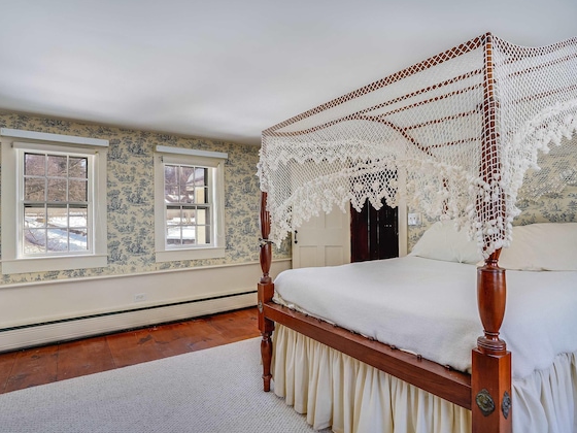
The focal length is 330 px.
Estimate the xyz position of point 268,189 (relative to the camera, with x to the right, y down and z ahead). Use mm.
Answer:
(-139, -184, 2230)

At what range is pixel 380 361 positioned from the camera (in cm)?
144

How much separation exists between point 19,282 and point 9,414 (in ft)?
4.95

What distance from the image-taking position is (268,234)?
2.28 m

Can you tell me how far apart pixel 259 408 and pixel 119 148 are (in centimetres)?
302

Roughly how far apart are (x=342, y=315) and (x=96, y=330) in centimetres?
295

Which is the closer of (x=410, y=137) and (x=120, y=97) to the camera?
(x=410, y=137)

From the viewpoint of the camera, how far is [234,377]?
250cm

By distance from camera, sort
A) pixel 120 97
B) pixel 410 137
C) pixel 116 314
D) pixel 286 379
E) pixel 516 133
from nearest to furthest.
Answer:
pixel 516 133
pixel 410 137
pixel 286 379
pixel 120 97
pixel 116 314

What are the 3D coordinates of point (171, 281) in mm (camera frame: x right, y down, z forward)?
(-1410, 785, 3934)

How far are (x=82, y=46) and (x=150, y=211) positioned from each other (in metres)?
2.20

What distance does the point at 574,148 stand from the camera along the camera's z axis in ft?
7.42

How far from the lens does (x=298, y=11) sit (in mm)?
1633

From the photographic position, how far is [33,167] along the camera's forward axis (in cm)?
326

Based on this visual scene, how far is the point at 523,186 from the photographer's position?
2.38 m

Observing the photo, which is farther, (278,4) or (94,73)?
(94,73)

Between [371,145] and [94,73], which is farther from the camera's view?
[94,73]

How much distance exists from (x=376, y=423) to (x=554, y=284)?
43.8 inches

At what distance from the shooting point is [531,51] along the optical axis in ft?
4.21

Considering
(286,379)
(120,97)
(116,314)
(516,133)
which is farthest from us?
(116,314)

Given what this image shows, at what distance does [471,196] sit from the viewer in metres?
1.11

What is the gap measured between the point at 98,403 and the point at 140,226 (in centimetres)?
202

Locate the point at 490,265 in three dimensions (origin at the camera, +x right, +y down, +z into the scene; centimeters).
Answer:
(65, 16, 109)
